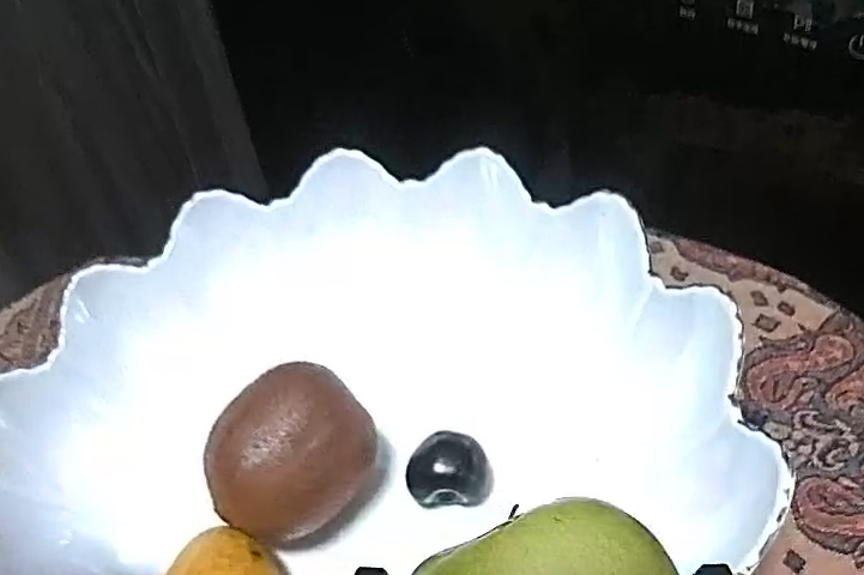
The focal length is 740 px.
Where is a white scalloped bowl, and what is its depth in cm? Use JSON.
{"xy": [472, 307], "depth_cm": 29.9}
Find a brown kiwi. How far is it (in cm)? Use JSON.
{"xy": [292, 448], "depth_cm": 23.3}
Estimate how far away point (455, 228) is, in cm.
29.7
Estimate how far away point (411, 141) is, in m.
0.478
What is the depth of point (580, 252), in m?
0.278
